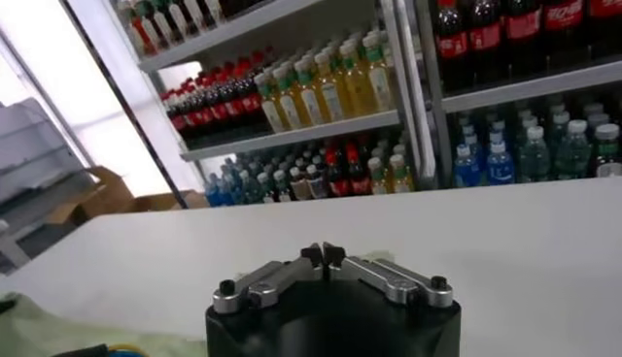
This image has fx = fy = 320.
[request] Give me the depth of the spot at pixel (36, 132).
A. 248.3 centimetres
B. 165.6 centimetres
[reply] A
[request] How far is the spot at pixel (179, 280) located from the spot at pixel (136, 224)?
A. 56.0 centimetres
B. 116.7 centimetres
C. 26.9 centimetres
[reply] C
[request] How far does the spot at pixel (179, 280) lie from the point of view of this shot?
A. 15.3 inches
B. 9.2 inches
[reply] A
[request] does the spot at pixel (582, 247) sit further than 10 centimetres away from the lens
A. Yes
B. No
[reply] A
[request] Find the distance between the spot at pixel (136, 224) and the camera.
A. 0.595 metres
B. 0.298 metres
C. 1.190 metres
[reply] A
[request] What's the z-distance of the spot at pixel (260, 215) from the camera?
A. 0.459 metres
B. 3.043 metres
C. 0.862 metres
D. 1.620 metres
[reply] A
